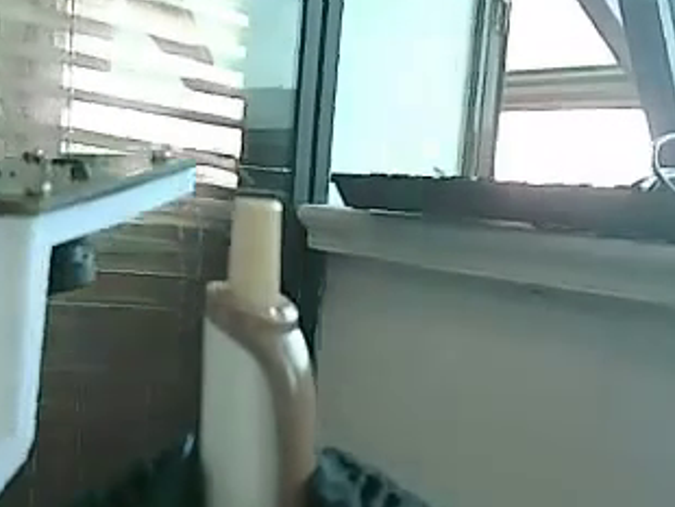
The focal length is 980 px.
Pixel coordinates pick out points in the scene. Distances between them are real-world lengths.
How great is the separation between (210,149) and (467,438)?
0.840 feet

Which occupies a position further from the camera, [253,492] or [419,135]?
[419,135]

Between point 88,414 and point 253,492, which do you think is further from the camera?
point 88,414

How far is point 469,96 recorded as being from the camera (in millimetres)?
754

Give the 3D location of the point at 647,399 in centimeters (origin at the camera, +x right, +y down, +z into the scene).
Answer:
(16.0, 7.6, 51.1)

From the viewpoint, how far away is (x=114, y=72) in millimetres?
617

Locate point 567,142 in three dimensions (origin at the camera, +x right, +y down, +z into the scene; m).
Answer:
(0.257, -0.124, 1.112)

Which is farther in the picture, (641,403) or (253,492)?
(641,403)

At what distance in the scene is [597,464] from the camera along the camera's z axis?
537 millimetres

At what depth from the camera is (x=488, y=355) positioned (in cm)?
59.4

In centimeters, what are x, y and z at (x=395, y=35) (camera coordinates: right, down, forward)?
(4.1, -15.5, 70.4)

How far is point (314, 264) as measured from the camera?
701mm

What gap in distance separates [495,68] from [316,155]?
180 mm

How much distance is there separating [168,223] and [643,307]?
1.027 ft

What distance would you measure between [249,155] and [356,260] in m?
0.104

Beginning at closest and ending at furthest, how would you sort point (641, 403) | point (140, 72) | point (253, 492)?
1. point (253, 492)
2. point (641, 403)
3. point (140, 72)

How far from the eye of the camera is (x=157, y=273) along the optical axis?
2.163ft

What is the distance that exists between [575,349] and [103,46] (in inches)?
13.32

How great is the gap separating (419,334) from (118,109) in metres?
0.241

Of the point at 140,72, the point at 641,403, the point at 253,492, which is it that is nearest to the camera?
the point at 253,492

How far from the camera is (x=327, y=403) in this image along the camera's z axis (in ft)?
2.356

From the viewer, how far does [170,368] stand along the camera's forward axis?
2.216 feet

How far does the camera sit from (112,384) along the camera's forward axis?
2.133 feet
